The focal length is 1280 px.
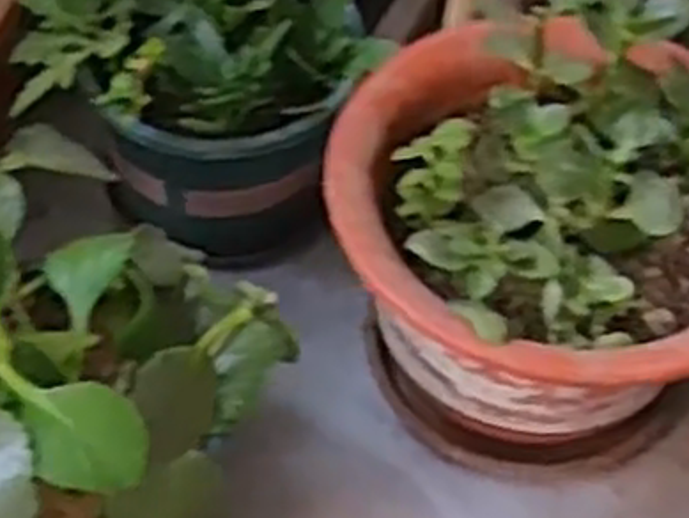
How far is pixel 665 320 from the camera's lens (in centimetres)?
55.3

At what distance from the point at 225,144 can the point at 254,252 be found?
0.107 meters

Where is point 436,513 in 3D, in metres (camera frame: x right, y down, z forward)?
(0.043, 0.122, 0.615)

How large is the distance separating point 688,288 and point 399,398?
0.151m

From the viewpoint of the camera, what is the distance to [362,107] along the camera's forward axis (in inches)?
22.81

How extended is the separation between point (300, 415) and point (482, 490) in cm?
9.5

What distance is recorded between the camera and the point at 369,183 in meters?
0.556

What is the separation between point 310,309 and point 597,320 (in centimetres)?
18.1

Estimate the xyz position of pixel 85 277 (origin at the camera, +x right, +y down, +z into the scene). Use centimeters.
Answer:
(-9.9, 0.7, 48.3)

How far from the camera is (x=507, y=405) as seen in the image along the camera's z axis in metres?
0.570

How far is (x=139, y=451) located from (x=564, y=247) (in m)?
0.235

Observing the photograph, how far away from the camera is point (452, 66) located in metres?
0.603

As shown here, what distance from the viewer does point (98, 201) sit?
0.723 metres

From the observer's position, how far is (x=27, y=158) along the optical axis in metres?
0.536

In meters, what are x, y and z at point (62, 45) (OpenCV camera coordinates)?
(-0.137, -0.103, 0.615)

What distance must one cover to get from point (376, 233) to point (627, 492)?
201mm

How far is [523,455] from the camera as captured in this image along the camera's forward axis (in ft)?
2.060

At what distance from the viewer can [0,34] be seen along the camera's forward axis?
24.17 inches
